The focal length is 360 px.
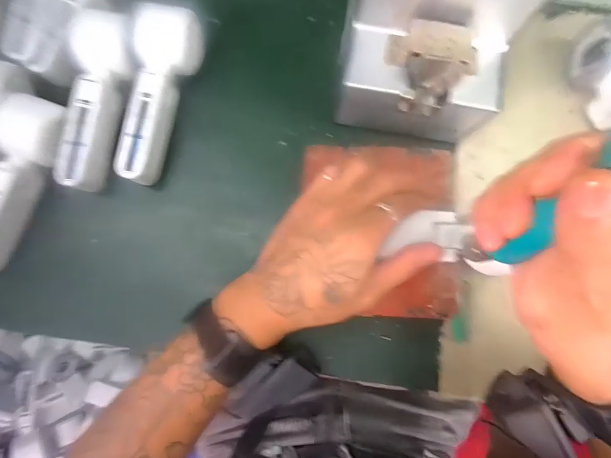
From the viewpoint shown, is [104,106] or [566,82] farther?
[566,82]

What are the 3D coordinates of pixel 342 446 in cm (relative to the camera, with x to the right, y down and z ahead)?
(4.0, 24.2, 40.7)

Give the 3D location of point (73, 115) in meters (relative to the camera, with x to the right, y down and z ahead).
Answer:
(-0.205, -0.101, 0.301)

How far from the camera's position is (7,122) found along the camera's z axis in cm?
29.7

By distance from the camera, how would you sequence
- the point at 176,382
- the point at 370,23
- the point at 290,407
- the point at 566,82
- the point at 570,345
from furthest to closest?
the point at 290,407 → the point at 566,82 → the point at 370,23 → the point at 176,382 → the point at 570,345

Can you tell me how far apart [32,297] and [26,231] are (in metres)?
0.07

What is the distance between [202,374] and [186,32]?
0.976 ft

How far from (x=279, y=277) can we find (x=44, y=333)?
263mm

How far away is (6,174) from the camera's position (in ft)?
0.95

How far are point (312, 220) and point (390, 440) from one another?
0.31 metres

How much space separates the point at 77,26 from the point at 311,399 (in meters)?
0.47

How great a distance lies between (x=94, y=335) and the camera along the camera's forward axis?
0.36 m

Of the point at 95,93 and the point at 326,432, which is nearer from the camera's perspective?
the point at 95,93

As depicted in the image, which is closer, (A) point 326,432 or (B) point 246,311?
(B) point 246,311

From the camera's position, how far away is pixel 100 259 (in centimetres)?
35.5

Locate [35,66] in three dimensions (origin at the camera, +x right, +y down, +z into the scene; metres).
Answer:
(-0.249, -0.150, 0.312)

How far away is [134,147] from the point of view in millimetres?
308

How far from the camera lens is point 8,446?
0.60 metres

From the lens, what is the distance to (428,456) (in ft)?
1.40

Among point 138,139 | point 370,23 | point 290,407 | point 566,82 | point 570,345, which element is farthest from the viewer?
point 290,407

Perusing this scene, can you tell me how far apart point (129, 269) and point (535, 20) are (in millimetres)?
487

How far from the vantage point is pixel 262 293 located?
259 mm

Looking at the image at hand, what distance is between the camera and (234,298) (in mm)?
262
